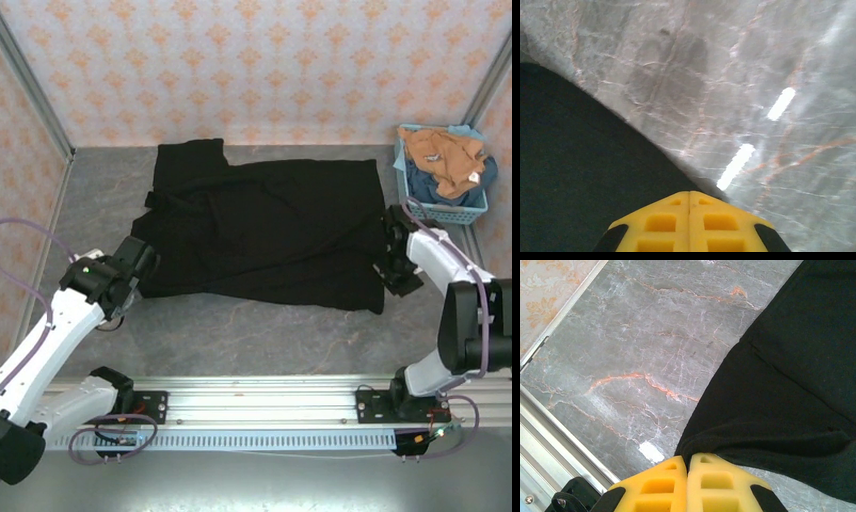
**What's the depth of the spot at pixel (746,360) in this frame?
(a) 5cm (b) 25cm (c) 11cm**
b

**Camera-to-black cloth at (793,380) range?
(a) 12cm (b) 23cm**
b

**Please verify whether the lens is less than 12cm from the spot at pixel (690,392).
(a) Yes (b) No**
b

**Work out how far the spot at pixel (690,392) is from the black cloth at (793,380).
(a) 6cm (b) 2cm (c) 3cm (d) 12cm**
d

